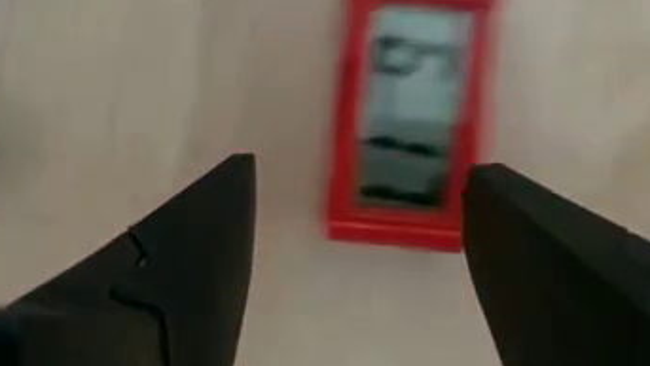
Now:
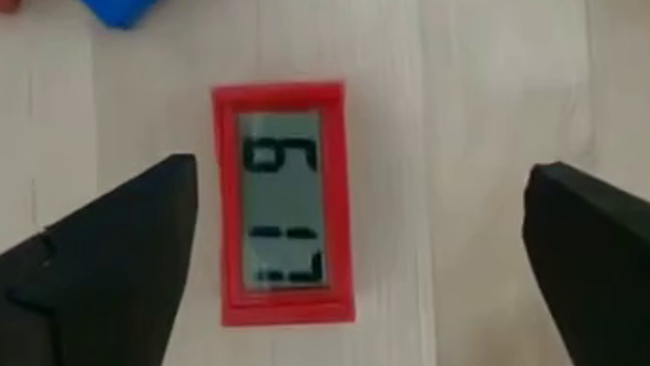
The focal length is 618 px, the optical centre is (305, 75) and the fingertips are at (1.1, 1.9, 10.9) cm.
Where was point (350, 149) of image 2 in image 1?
[490, 65]
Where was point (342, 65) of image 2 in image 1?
out of view
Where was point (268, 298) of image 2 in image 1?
[377, 216]
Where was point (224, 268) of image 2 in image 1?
[334, 176]
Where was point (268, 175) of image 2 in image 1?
[395, 79]
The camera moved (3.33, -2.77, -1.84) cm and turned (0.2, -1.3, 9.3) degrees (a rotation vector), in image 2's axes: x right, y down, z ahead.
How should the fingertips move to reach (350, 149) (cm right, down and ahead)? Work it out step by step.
Same point in image 1: (490, 65)
Lens distortion: small
Corrected for the turn = (490, 65) rotated by (-0.2, 1.3, -9.3) degrees = (501, 36)
Disparity in x = 501 - 350 = 151 px
Pixels from centre = 501 - 305 = 196 px
Depth = (focal length * move right - pixels from centre * move ahead) / disparity = (618 * 3.33 - 196 * (-1.84)) / 151 = (2057.94 - (-360.64)) / 151 = 2418.58 / 151 = 16.0 cm
Right of the camera = (x - centre x) * depth / focal length = (350 - 305) * 16.0 / 618 = 1.2 cm
Down from the camera = (y - centre y) * depth / focal length = (149 - 75) * 16.0 / 618 = 1.9 cm
From the fingertips = (right, down, depth) - fingertips = (1.2, 1.9, 16.0) - (1.1, 1.9, 10.9) = (0.1, 0.0, 5.1) cm
Between the fingers? no
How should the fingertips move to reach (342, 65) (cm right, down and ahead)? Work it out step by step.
Same point in image 1: out of view, so can't triangulate
Depth by eye: about 17.0 cm
Right of the camera = (x - centre x) * depth / focal length = (342 - 305) * 17.0 / 618 = 1.0 cm
Down from the camera = (y - centre y) * depth / focal length = (65 - 75) * 17.0 / 618 = -0.3 cm
From the fingertips = (right, down, depth) - fingertips = (1.0, -0.3, 17.0) - (1.1, 1.9, 10.9) = (-0.1, -2.2, 6.1) cm
Between the fingers? no
